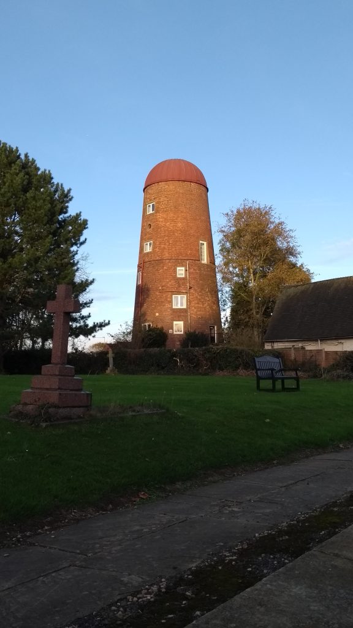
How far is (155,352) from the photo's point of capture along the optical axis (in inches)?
1406

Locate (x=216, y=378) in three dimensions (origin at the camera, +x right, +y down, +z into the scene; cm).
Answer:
(200, 323, 2766)

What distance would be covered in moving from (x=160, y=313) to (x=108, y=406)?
37.3 m

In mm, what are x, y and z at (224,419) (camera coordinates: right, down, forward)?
(925, 2022, 10539)

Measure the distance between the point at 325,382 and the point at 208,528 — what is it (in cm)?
1952

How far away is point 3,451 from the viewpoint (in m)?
6.97

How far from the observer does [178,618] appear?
325 cm

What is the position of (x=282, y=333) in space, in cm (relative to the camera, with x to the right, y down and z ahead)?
(845, 153, 4353)

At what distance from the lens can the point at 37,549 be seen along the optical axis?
182 inches

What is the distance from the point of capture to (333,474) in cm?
770

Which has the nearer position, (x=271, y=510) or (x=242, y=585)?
(x=242, y=585)

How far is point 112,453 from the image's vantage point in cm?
754

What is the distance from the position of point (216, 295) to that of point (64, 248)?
57.5ft

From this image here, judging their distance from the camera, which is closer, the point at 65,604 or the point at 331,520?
the point at 65,604

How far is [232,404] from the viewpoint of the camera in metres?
12.5

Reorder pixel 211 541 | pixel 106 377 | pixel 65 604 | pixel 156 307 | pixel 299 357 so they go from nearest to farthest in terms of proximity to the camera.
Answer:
pixel 65 604 → pixel 211 541 → pixel 106 377 → pixel 299 357 → pixel 156 307

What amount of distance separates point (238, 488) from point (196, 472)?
86 centimetres

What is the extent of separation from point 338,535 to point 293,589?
1.28 metres

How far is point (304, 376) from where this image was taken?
94.7 ft

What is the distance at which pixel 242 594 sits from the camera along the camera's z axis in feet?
10.9

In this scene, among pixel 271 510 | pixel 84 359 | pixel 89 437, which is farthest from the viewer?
pixel 84 359

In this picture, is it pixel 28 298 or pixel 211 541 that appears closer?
pixel 211 541

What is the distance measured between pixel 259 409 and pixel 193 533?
719 centimetres
